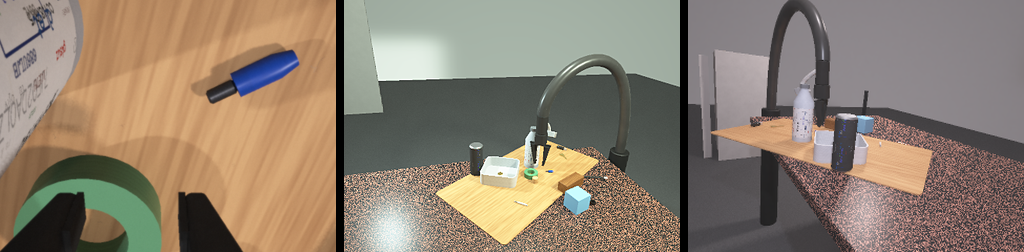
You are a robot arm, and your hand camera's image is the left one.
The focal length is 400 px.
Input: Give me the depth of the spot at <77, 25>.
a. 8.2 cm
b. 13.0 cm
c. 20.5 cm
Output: b.
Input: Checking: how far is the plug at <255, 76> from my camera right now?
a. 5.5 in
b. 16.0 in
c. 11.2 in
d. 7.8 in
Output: a.
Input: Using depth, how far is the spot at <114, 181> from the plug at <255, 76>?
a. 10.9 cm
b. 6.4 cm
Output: b.
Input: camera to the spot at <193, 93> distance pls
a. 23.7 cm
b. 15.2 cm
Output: b.
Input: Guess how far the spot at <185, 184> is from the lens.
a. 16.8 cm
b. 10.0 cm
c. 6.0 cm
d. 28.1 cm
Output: a.
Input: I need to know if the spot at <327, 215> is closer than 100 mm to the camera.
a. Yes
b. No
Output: b.
